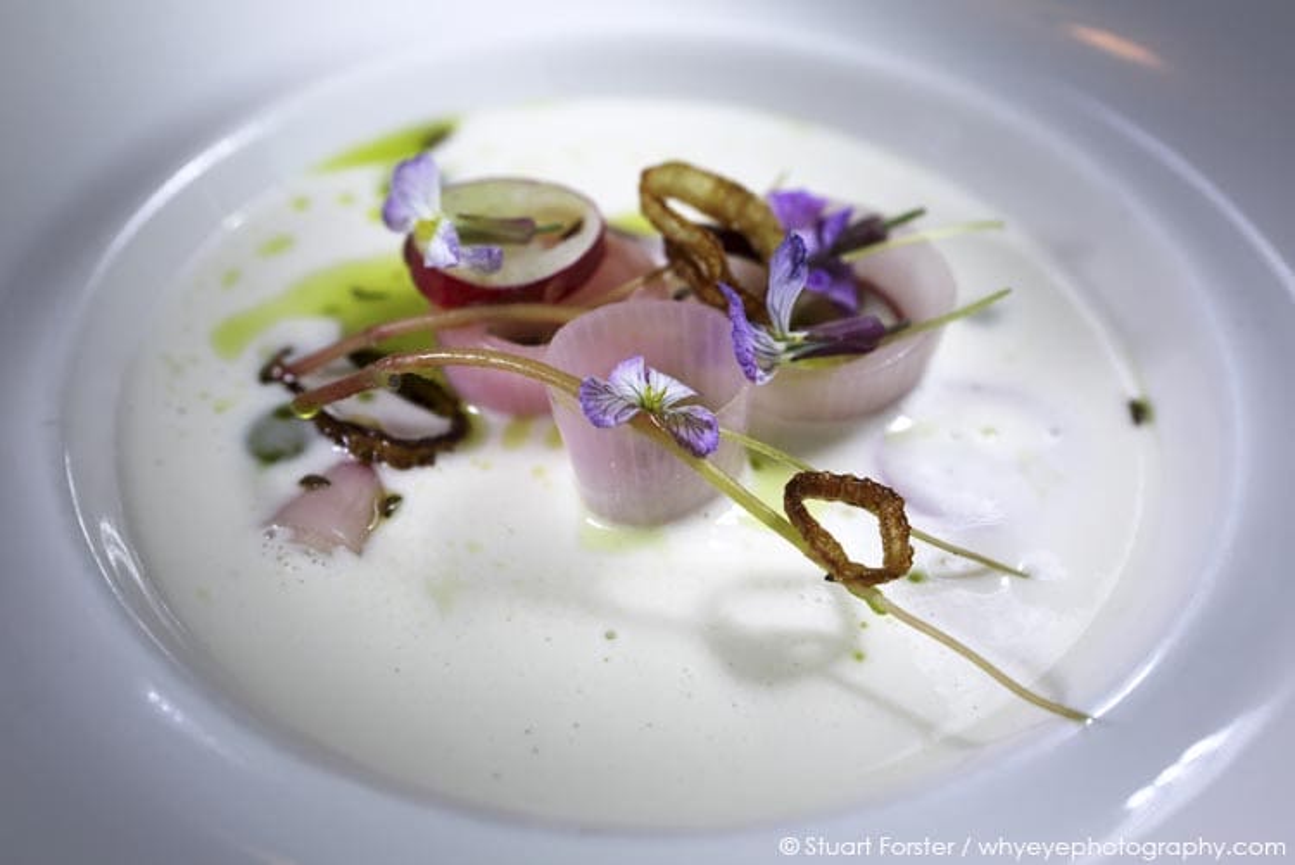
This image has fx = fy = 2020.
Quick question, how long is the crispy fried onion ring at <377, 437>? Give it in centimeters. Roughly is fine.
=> 3 centimetres or so.
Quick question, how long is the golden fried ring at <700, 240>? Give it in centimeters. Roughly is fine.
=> 3 centimetres or so.
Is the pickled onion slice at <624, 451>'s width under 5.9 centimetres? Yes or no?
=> Yes.
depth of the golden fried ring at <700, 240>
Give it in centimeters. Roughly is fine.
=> It's about 30 centimetres away.
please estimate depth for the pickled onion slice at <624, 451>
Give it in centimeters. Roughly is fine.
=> Estimated at 28 centimetres.
